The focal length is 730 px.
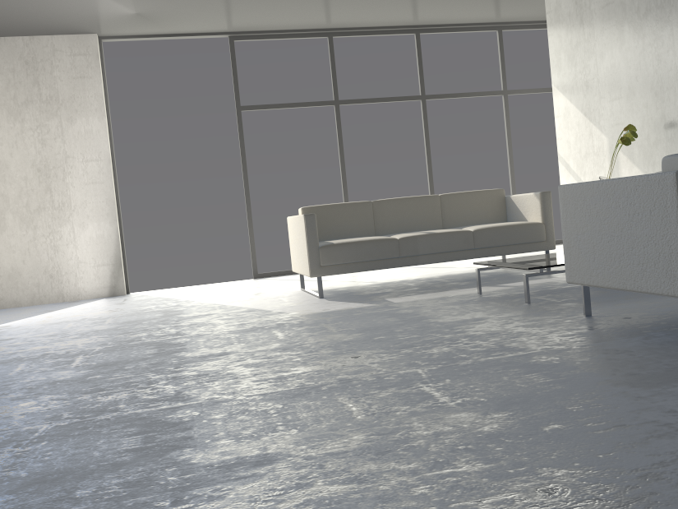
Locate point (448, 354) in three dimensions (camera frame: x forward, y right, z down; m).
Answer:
(2.70, 0.41, 0.37)

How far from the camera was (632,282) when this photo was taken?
2.75m

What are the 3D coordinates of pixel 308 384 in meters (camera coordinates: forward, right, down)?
(2.45, -0.10, 0.44)

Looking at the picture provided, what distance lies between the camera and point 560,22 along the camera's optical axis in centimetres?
676

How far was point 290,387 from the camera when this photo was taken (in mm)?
2426

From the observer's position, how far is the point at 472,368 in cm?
243

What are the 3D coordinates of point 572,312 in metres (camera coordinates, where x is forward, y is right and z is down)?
(3.37, 1.09, 0.27)

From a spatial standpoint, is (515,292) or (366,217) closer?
(515,292)

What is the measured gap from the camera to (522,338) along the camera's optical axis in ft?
9.44

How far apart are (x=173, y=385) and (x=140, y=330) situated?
1.71 m

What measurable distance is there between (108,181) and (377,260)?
318 cm

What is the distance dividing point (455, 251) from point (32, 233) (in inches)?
159

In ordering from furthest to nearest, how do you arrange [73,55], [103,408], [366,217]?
[73,55] → [366,217] → [103,408]

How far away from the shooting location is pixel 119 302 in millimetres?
6350

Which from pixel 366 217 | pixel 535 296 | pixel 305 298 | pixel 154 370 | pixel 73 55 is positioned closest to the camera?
pixel 154 370

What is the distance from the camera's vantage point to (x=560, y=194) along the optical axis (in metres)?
3.20

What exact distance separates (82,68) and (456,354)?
5.53 meters

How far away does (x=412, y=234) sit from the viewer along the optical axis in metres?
5.21

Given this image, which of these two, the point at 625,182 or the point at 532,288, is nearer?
the point at 625,182

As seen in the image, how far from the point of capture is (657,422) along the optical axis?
169 centimetres

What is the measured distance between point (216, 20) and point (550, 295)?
4402mm

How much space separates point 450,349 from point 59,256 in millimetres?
5143
